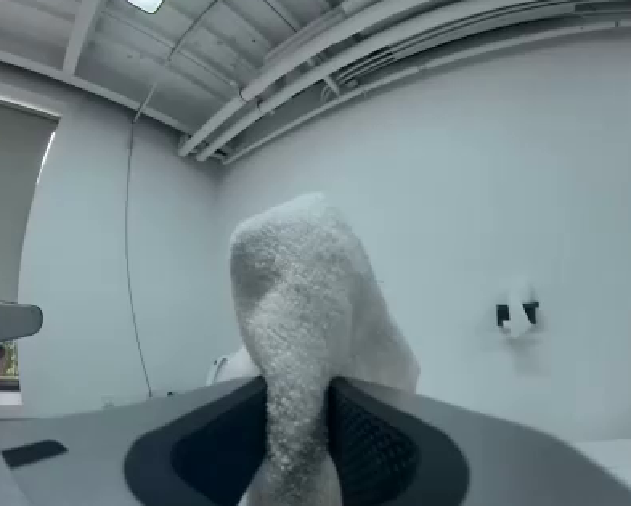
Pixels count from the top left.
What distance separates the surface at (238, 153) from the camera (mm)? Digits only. 2091
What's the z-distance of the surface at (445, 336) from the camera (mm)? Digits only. 1054
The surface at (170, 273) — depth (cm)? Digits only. 181.4
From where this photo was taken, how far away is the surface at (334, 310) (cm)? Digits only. 10.5
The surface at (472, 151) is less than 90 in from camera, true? Yes.
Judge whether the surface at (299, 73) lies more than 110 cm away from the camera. Yes.
